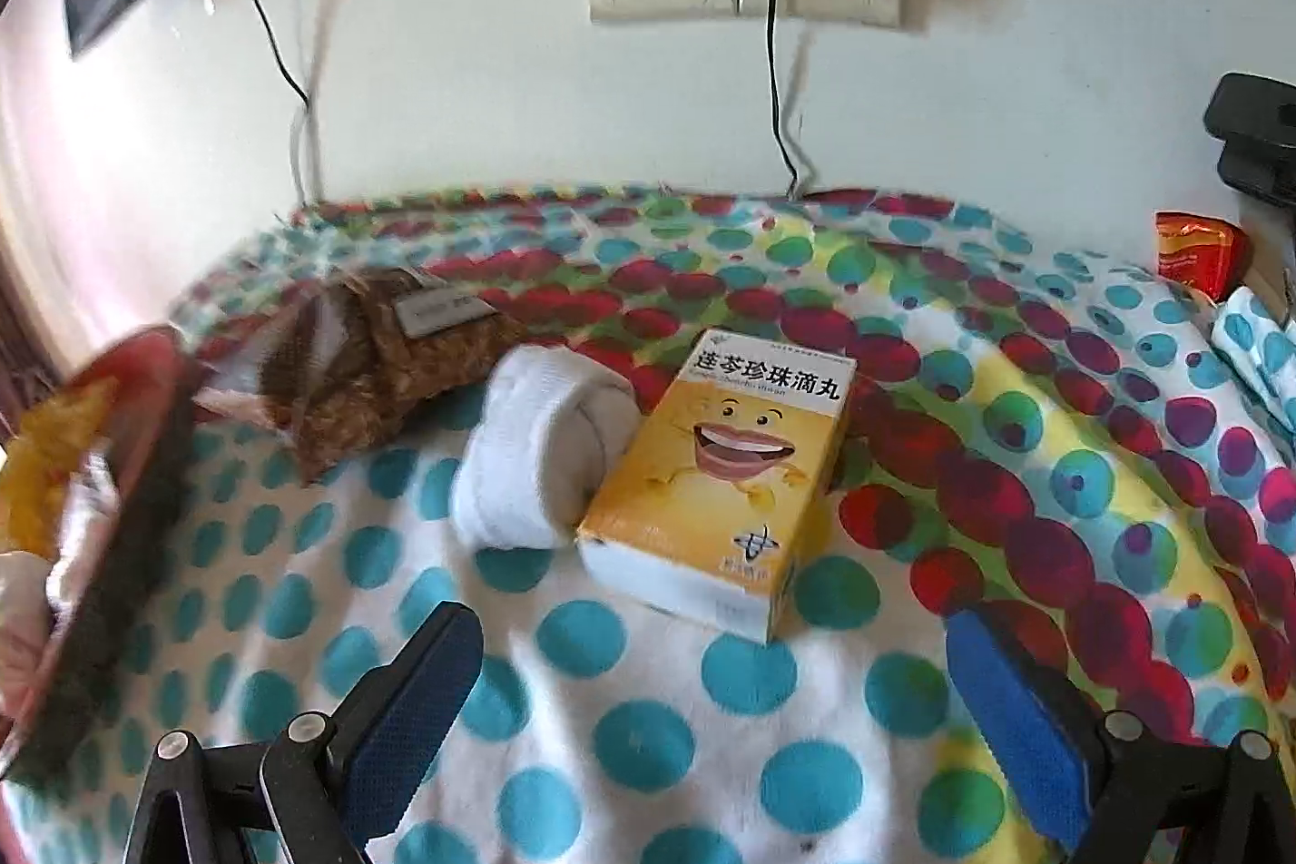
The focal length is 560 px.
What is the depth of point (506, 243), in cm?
29.1
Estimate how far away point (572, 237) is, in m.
0.289
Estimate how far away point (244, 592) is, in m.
0.147
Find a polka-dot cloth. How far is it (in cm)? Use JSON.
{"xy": [658, 811], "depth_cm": 11.1}
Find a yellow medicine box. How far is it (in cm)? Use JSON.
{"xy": [693, 528], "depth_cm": 13.0}
